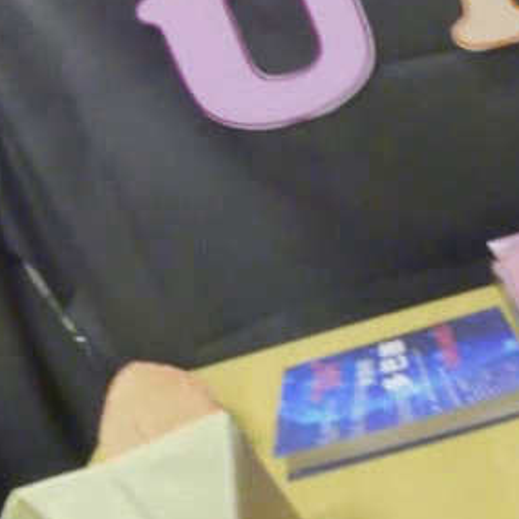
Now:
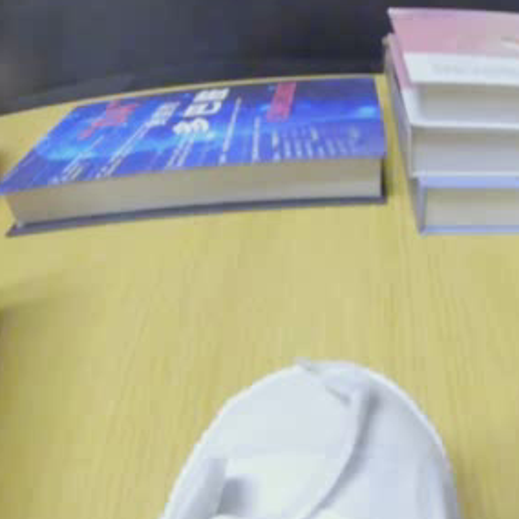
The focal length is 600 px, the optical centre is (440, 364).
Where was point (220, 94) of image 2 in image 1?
[396, 346]
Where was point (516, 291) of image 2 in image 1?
out of view
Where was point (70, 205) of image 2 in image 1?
[334, 454]
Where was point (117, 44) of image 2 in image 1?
[264, 291]
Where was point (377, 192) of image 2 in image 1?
out of view
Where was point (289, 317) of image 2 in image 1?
out of view
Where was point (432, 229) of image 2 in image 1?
out of view
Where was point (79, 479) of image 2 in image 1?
out of view
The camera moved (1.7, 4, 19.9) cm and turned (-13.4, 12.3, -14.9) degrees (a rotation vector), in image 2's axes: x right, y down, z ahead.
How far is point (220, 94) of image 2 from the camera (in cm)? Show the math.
In image 1: (396, 346)
Lens distortion: too large to triangulate
Depth by eye ≈ 41.3 cm
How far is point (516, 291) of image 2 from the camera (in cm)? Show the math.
In image 1: out of view, so can't triangulate
Depth by eye ≈ 31.0 cm
